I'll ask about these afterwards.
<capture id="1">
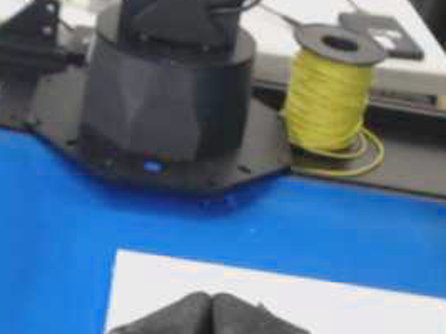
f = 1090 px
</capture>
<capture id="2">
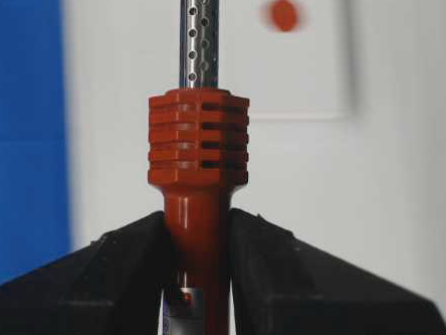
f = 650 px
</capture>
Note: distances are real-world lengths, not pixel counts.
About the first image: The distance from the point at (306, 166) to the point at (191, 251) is 16.9 cm.
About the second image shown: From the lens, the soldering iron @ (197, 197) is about 15.0 cm away.
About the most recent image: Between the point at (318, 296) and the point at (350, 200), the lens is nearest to the point at (318, 296).
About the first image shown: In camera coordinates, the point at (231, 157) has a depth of 77.3 cm.
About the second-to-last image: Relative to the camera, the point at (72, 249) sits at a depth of 67.9 cm.
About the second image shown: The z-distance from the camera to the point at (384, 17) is 35.6 cm.
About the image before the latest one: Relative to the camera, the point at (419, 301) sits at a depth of 69.3 cm.
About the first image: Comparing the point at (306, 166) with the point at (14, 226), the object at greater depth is the point at (306, 166).
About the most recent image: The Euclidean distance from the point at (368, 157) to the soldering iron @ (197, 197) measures 20.8 cm.
